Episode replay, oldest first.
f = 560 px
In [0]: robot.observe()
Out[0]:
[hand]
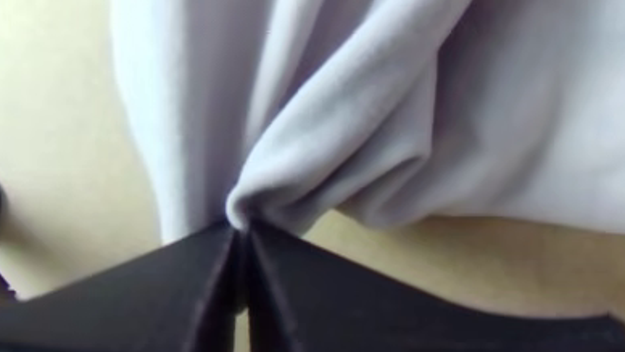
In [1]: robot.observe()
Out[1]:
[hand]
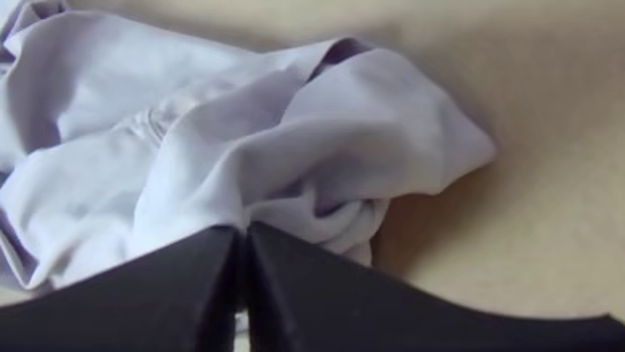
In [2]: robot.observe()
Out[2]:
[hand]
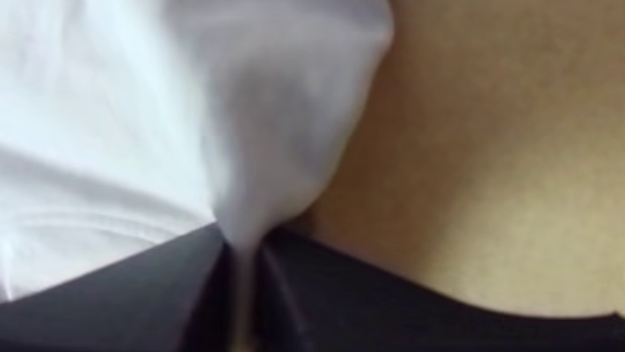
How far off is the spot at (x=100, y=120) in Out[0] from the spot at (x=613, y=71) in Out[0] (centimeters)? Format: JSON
{"result_cm": 15.1}
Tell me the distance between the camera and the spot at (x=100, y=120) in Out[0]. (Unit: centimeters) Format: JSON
{"result_cm": 17.2}
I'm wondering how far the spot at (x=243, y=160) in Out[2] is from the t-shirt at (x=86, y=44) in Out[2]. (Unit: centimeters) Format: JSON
{"result_cm": 5.9}
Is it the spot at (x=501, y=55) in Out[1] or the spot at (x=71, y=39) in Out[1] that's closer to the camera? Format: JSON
{"result": "spot at (x=501, y=55) in Out[1]"}
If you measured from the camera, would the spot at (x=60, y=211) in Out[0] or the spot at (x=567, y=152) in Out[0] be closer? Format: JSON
{"result": "spot at (x=567, y=152) in Out[0]"}
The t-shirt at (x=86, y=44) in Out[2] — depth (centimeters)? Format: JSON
{"result_cm": 12.9}
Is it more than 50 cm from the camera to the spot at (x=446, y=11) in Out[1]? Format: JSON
{"result": false}
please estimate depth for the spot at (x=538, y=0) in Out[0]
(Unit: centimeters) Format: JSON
{"result_cm": 11.1}
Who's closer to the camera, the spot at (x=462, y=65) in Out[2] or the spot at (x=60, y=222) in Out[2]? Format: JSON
{"result": "spot at (x=462, y=65) in Out[2]"}
